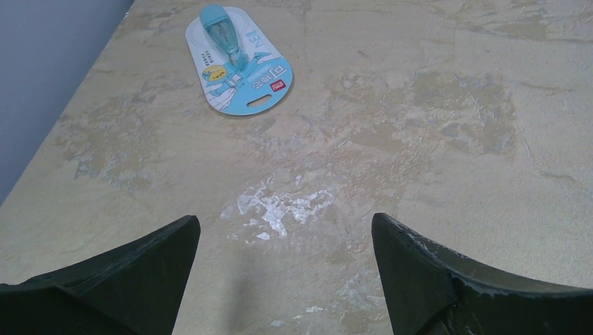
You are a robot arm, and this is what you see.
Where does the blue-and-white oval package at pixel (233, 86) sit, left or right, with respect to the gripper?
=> Left.
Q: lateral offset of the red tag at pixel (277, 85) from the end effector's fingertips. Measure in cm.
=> 1.3 cm left.
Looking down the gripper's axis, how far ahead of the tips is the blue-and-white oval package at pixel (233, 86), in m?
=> 0.153 m.
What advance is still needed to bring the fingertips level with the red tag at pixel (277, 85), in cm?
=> 14.7 cm.
